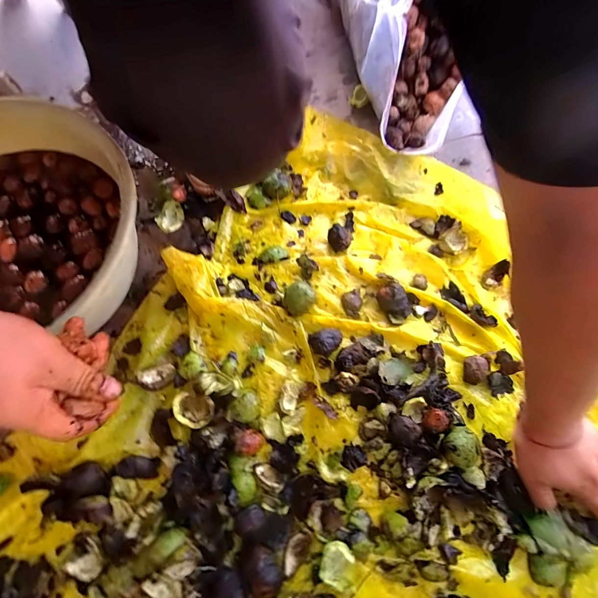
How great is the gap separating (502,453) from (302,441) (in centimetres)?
24.8

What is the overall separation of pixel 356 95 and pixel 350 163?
14.5 cm

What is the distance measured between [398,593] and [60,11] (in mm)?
1123

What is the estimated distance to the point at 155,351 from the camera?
16.55 inches

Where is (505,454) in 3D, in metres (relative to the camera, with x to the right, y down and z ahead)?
(0.255, 0.192, 0.397)

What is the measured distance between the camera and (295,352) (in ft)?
1.428

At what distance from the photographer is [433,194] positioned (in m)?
0.492

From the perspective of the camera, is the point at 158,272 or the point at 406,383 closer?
the point at 406,383

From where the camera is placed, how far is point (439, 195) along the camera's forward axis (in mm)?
490

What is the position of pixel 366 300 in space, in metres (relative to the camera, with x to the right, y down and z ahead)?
(0.096, 0.002, 0.460)

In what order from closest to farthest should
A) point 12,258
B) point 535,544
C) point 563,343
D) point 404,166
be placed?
point 563,343, point 535,544, point 12,258, point 404,166

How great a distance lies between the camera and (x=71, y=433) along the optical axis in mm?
265

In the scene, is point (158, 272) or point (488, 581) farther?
point (158, 272)

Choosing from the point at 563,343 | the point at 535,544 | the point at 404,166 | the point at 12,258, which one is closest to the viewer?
the point at 563,343

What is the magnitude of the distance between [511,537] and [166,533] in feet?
1.260

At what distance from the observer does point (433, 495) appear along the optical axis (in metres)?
0.384

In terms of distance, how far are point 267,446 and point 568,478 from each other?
328 mm

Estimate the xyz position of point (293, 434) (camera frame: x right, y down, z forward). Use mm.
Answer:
(-7, 169, 401)

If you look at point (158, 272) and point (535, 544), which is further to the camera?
point (158, 272)

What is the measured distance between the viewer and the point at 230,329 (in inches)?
17.45

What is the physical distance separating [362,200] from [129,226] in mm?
335

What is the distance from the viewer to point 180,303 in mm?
461

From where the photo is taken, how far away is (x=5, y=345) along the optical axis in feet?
0.756
